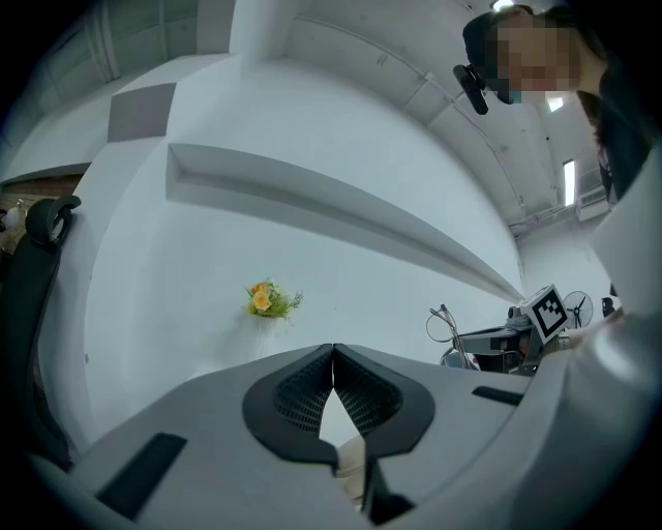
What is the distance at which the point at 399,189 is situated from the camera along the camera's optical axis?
0.67 metres

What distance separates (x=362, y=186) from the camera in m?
0.58

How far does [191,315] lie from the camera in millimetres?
399

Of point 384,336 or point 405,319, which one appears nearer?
point 384,336

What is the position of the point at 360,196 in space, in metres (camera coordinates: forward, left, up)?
(0.606, -0.119, 0.282)

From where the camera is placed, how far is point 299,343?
20.25 inches

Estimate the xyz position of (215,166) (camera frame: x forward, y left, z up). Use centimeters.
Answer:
(47.2, 45.9, 39.0)

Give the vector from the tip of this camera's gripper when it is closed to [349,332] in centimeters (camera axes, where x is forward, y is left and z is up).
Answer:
(48.2, -6.2, -22.0)

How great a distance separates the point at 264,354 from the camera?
0.35 meters

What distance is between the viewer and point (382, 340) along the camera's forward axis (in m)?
0.64

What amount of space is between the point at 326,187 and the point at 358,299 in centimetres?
47.7

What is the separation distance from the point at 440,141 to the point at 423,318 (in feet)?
6.77

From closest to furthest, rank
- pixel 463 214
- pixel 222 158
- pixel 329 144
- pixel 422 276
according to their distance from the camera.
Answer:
pixel 222 158 < pixel 329 144 < pixel 422 276 < pixel 463 214

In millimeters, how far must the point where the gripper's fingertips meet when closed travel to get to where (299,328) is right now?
469

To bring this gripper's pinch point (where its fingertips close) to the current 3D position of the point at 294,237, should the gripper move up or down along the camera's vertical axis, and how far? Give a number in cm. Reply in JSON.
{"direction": "up", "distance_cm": 15.9}

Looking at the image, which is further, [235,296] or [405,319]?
[405,319]

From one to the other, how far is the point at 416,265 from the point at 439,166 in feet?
3.10

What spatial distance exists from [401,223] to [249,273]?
0.72 meters

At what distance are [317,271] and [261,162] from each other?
0.46 meters

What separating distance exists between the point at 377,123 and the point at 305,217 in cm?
87.5

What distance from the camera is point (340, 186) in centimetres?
56.9

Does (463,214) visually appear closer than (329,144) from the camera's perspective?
No

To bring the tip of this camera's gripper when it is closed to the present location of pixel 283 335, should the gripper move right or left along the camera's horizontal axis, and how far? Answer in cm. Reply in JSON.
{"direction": "left", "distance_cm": 17.3}

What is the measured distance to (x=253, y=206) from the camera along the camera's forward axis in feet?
1.85

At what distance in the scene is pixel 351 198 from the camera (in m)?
0.63

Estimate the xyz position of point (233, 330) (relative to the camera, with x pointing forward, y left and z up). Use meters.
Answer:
(0.441, 0.323, -0.218)

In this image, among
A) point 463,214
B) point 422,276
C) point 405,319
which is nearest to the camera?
point 405,319
